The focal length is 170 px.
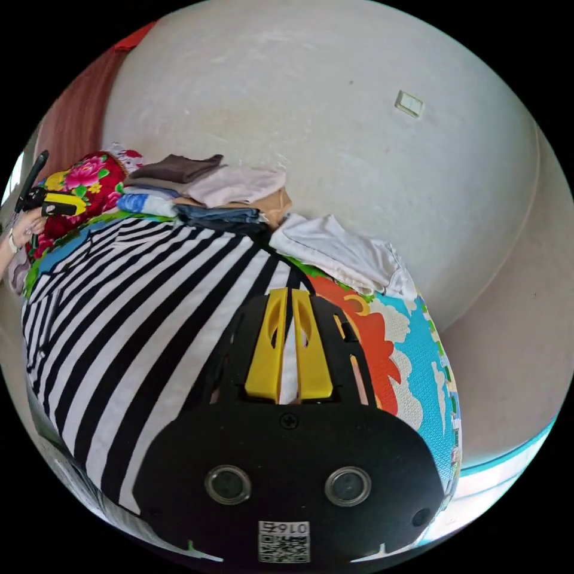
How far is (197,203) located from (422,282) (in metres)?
1.248

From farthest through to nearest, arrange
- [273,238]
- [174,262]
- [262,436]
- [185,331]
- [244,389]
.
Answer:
[273,238]
[174,262]
[185,331]
[244,389]
[262,436]

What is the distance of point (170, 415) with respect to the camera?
15.5 cm

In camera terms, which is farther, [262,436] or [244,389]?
[244,389]

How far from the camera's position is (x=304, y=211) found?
77.8cm

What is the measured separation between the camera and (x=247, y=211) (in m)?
0.470

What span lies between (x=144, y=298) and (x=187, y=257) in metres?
0.163

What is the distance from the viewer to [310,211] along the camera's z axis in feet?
2.544

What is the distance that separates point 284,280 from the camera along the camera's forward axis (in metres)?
0.415

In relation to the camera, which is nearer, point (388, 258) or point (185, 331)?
point (185, 331)

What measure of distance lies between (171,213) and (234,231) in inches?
11.53

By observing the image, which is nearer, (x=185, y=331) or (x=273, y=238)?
(x=185, y=331)

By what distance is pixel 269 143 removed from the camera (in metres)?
0.598

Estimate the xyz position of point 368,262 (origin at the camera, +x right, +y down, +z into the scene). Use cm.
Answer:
(24.3, -9.0, 47.7)

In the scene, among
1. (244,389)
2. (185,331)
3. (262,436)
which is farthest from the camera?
(185,331)

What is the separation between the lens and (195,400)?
182 millimetres

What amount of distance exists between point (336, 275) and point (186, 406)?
0.447 m

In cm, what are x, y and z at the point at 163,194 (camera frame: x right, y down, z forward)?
(-50.7, -39.4, 50.8)

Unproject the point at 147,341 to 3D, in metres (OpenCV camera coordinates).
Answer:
(-0.236, 0.084, 0.218)

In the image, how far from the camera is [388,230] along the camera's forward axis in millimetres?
753

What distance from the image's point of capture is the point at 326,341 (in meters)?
0.078

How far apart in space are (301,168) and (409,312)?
73.4cm

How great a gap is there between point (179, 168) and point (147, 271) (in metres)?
0.523
